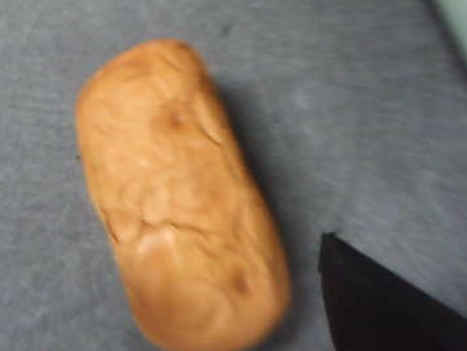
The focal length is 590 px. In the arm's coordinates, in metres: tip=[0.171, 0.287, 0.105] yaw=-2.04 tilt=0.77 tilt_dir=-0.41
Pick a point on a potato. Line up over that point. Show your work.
Potato: at (177, 197)
Spot straight below the gripper: (165, 278)
Error right in the image ≈ 0.003 m
Error up in the image ≈ 0.021 m
Image right, in the arm's axes = (cos(yaw), sin(yaw)) = (cos(-2.04), sin(-2.04)) = (-0.452, -0.892)
Image up, in the arm's axes = (-sin(yaw), cos(yaw)) = (0.892, -0.452)
Move = error right × image right + error up × image up = 0.003 × (-0.452, -0.892) + 0.021 × (0.892, -0.452) = (0.017, -0.012) m
Goal = tip + move = (0.171, 0.287) + (0.017, -0.012) = (0.188, 0.275) m
Length of the move = √(0.017² + (-0.012)²) = 0.021 m
Lined up before the move (within 0.02 m)? 0.021 ≥ 0.02, so no
